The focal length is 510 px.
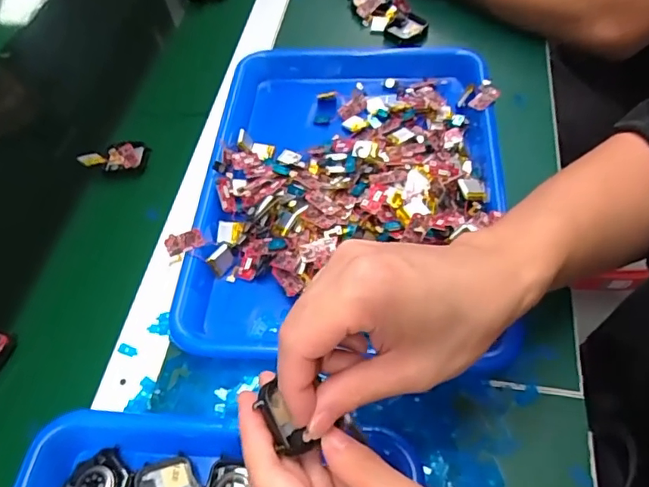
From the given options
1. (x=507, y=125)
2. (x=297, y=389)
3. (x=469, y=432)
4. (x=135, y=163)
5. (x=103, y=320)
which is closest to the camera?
(x=297, y=389)

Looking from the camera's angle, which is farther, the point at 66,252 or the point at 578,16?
the point at 578,16

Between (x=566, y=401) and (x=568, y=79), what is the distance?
49.7 centimetres

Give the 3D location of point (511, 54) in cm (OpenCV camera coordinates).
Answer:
(21.2, -21.4, 58.0)

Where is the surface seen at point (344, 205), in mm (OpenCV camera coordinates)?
(16, -30, 402)

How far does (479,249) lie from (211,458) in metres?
0.221

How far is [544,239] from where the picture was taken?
0.283 m

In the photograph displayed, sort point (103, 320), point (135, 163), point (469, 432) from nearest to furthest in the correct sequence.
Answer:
point (469, 432) → point (103, 320) → point (135, 163)

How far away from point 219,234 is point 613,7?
41.9cm

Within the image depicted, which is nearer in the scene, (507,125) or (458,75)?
(458,75)

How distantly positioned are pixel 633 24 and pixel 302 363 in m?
0.477

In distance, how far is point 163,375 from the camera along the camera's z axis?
1.238ft

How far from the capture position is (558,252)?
278 mm

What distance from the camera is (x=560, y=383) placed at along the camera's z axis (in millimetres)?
355

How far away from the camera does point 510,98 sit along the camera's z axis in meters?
0.601

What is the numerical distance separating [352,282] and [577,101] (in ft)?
2.066

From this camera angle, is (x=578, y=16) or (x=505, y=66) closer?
(x=578, y=16)

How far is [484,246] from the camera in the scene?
0.892 feet

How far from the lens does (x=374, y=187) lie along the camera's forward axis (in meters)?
0.402

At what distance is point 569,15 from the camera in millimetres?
498

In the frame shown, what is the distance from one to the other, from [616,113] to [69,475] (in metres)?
0.771

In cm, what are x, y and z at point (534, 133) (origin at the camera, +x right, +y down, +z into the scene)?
(25.9, -13.6, 63.2)

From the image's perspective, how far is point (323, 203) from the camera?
0.404 meters
